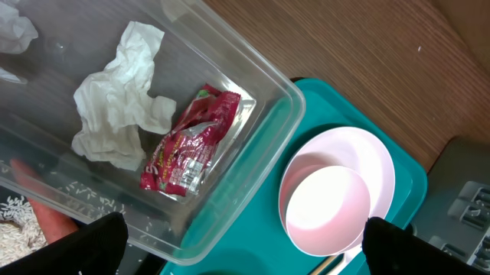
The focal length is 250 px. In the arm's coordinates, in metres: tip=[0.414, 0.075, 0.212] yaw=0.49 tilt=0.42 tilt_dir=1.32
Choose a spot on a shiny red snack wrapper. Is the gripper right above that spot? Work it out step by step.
Shiny red snack wrapper: pixel (172, 174)
Spot straight below the gripper: (198, 147)
Offset right in the picture ~ -0.026 m
Offset up in the picture ~ -0.028 m
Picture right, in the arm's axes = (cos(yaw), sin(yaw)) = (cos(0.49), sin(0.49)) = (0.882, 0.471)
Picture up, in the arm's axes = (-sin(yaw), cos(yaw)) = (-0.471, 0.882)
Move = offset right * picture right + offset up * picture up = -0.026 * (0.882, 0.471) + (-0.028) * (-0.471, 0.882) = (-0.010, -0.037) m
Target = tip + move = (0.414, 0.075) + (-0.010, -0.037) = (0.404, 0.038) m
Distance to move = sqrt((-0.010)**2 + (-0.037)**2) = 0.038 m
Lined up (within 0.02 m)? 0.038 >= 0.02, so no
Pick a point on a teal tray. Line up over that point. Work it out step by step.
Teal tray: pixel (254, 250)
Spot straight below the gripper: (198, 147)
Offset right in the picture ~ 0.078 m
Offset up in the picture ~ -0.160 m
Picture right, in the arm's axes = (cos(yaw), sin(yaw)) = (cos(0.49), sin(0.49)) = (0.882, 0.471)
Picture up, in the arm's axes = (-sin(yaw), cos(yaw)) = (-0.471, 0.882)
Move = offset right * picture right + offset up * picture up = 0.078 * (0.882, 0.471) + (-0.160) * (-0.471, 0.882) = (0.144, -0.104) m
Target = tip + move = (0.414, 0.075) + (0.144, -0.104) = (0.558, -0.029) m
Distance to move = sqrt(0.144**2 + (-0.104)**2) = 0.178 m
Lined up before moving (within 0.02 m)? 0.178 >= 0.02, so no
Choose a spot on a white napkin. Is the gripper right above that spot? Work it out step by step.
White napkin: pixel (116, 107)
Spot straight below the gripper: (198, 147)
Offset right in the picture ~ -0.077 m
Offset up in the picture ~ 0.041 m
Picture right, in the arm's axes = (cos(yaw), sin(yaw)) = (cos(0.49), sin(0.49)) = (0.882, 0.471)
Picture up, in the arm's axes = (-sin(yaw), cos(yaw)) = (-0.471, 0.882)
Move = offset right * picture right + offset up * picture up = -0.077 * (0.882, 0.471) + 0.041 * (-0.471, 0.882) = (-0.087, 0.000) m
Target = tip + move = (0.414, 0.075) + (-0.087, 0.000) = (0.327, 0.075) m
Distance to move = sqrt((-0.087)**2 + 0.000**2) = 0.087 m
Lined up (within 0.02 m)? 0.087 >= 0.02, so no
